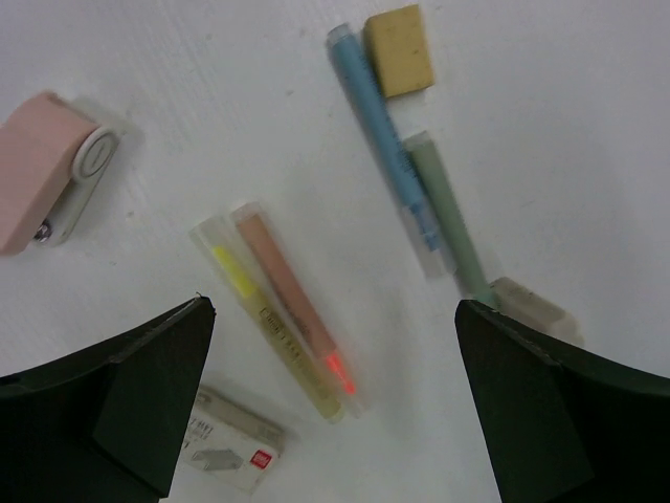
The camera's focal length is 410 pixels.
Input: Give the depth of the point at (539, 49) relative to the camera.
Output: around 7.2 inches
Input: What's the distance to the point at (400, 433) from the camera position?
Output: around 8.7 inches
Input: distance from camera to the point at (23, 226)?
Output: around 5.8 inches
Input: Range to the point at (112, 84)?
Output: around 6.7 inches
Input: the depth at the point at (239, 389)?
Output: around 8.1 inches
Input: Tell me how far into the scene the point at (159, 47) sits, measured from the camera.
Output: around 6.6 inches
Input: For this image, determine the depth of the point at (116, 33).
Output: around 6.5 inches
